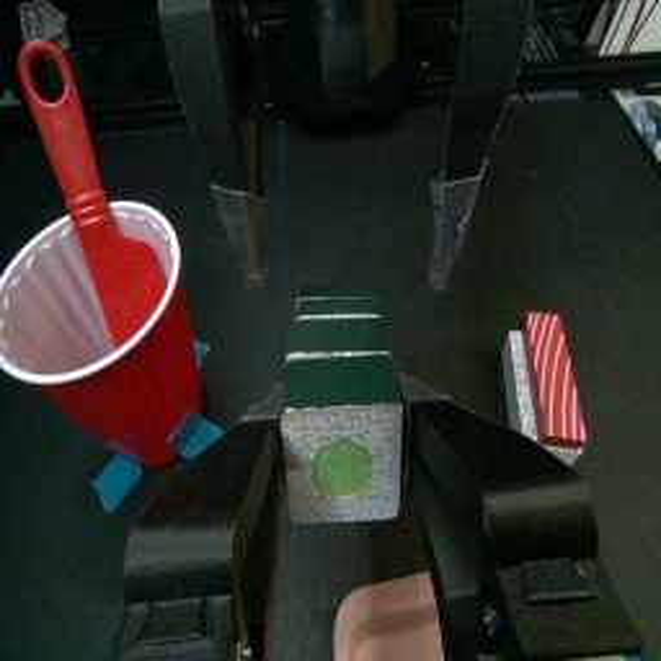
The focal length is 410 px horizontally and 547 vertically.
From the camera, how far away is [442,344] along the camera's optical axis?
0.321 metres

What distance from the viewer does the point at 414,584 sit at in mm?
230

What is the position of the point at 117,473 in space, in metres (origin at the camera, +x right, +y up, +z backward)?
(-0.150, -0.074, -0.282)

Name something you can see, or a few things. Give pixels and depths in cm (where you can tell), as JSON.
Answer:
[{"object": "red cup", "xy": [91, 324], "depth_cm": 25.9}, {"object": "green sushi roll", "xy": [342, 468]}, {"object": "red spoon", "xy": [76, 158], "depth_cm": 21.8}]

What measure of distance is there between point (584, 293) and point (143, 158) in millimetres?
456

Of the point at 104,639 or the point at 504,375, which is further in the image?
the point at 504,375

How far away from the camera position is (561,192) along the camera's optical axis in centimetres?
39.7

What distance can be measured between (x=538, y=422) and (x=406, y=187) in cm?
22.4

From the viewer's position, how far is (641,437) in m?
0.280

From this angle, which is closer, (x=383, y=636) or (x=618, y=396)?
(x=383, y=636)

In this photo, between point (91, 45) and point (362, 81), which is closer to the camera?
point (362, 81)

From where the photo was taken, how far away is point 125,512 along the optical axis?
0.888ft

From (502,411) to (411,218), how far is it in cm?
16.5

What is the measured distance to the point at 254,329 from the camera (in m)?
0.336

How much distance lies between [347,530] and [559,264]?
0.255 m

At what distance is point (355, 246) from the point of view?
0.375m

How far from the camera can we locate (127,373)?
0.663ft

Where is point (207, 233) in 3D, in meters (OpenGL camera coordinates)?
(-0.120, 0.072, -0.391)
